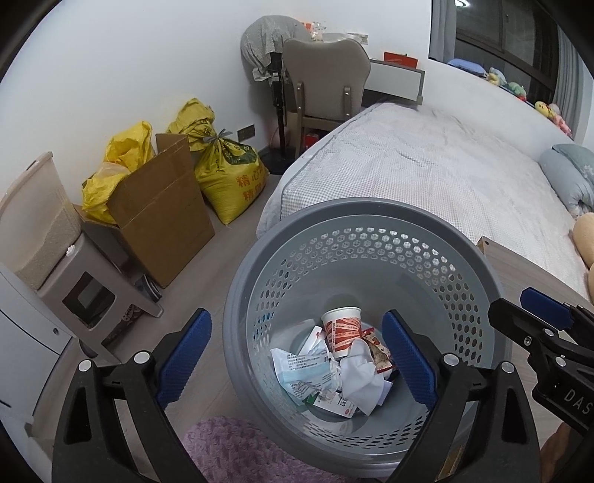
Which sits closer to the camera, pixel (333, 327) or pixel (142, 344), in this frame?
(1) pixel (142, 344)
(2) pixel (333, 327)
2

Order pixel (341, 160) and pixel (475, 333) by distance to the camera: which is closest?
(1) pixel (475, 333)
(2) pixel (341, 160)
1

Is pixel (194, 125) in front of pixel (175, 415), as seen from the camera?
(1) Yes
(2) No
2

